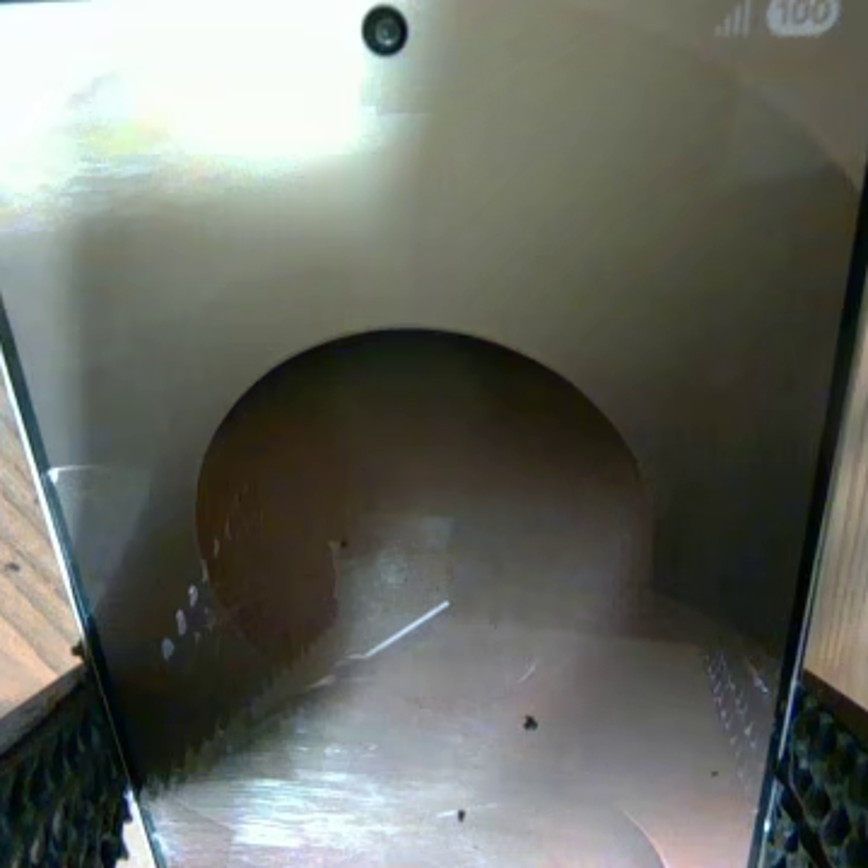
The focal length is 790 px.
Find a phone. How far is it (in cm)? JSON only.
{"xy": [423, 251], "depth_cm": 7.7}
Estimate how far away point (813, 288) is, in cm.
7.8
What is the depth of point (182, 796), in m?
0.103
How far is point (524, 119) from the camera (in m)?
0.071
